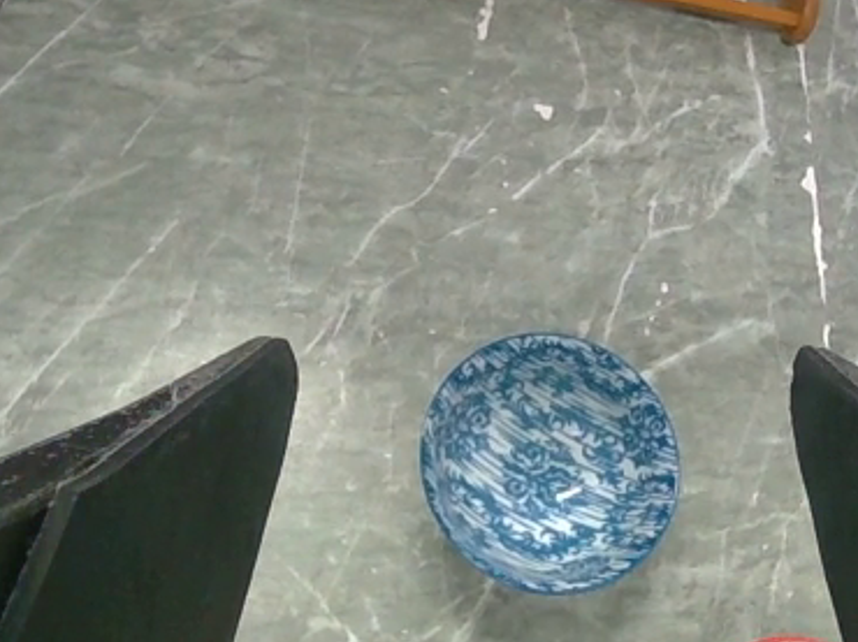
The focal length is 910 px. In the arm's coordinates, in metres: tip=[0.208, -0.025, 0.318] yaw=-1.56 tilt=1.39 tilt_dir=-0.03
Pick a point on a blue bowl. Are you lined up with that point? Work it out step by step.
Blue bowl: pixel (546, 441)
Going straight down, the gripper lands at: (399, 619)
Offset right in the image ≈ 0.064 m
Offset up in the image ≈ 0.085 m
Image right, in the arm's axes = (cos(yaw), sin(yaw)) = (cos(-1.56), sin(-1.56)) = (0.011, -1.000)
Image up, in the arm's axes = (-sin(yaw), cos(yaw)) = (1.000, 0.011)
Move = offset right × image right + offset up × image up = 0.064 × (0.011, -1.000) + 0.085 × (1.000, 0.011) = (0.086, -0.063) m
New position = tip + move = (0.208, -0.025) + (0.086, -0.063) = (0.294, -0.088) m
Distance to move = √(0.086² + (-0.063)²) = 0.107 m
Lined up (within 0.02 m)? 0.107 ≥ 0.02, so no
